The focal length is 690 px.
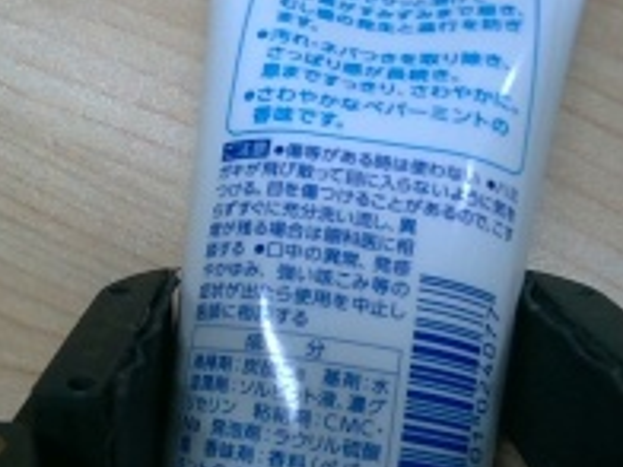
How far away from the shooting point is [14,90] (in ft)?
0.390

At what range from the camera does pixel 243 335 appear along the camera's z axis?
0.082 meters

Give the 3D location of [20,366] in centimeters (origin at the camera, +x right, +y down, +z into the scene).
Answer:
(-4.8, 2.2, 11.1)

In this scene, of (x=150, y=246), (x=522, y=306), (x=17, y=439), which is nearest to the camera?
(x=17, y=439)

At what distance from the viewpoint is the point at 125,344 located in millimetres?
71

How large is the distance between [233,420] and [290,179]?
31 mm

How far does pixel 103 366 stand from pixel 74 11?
0.078 m

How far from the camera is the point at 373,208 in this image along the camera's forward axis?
0.285ft

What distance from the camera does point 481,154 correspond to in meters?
0.091

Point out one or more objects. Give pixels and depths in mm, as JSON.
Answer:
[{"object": "tube", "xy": [357, 277], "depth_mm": 83}]

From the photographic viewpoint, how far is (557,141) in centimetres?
11.4

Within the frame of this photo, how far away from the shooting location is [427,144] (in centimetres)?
9.1

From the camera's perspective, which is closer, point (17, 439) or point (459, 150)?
point (17, 439)

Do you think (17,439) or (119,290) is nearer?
(17,439)

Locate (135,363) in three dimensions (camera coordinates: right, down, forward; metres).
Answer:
(-0.018, 0.014, 0.070)

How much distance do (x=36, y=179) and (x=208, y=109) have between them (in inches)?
1.46

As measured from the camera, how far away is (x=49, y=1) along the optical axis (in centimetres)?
12.1

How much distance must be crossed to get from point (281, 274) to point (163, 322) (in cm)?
1.5
